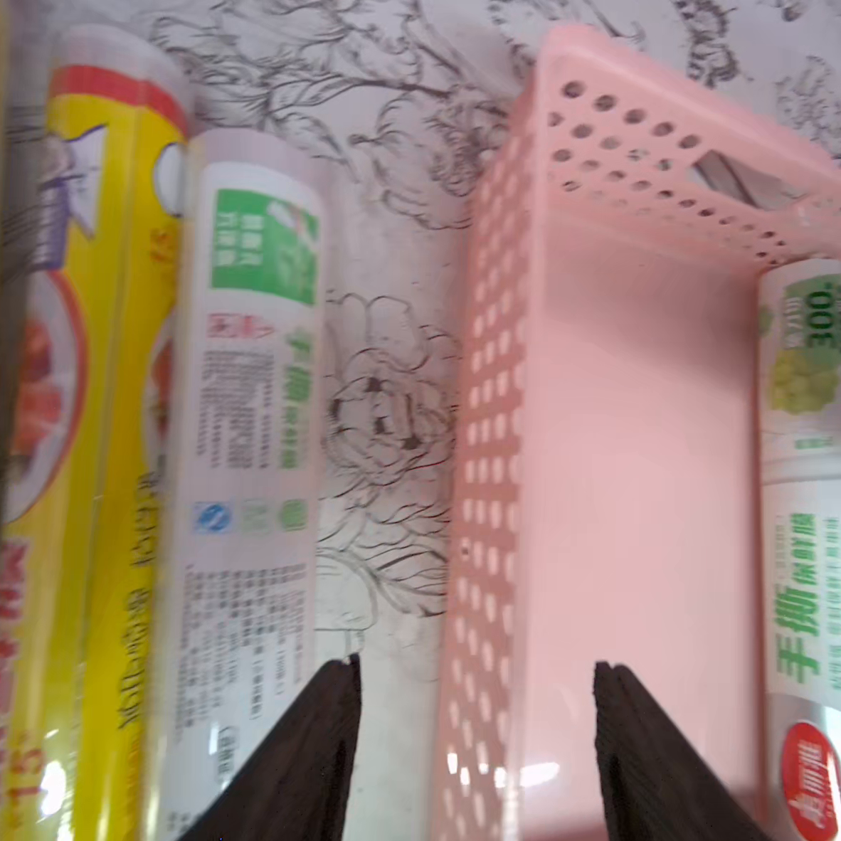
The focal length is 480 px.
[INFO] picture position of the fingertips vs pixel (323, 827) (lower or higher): Higher.
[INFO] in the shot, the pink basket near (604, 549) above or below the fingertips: Above.
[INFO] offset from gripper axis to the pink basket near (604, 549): Right: 62 mm and down: 78 mm.
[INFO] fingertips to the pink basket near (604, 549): 161 mm.
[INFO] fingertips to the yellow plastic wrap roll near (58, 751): Left: 113 mm, down: 44 mm and forward: 14 mm.
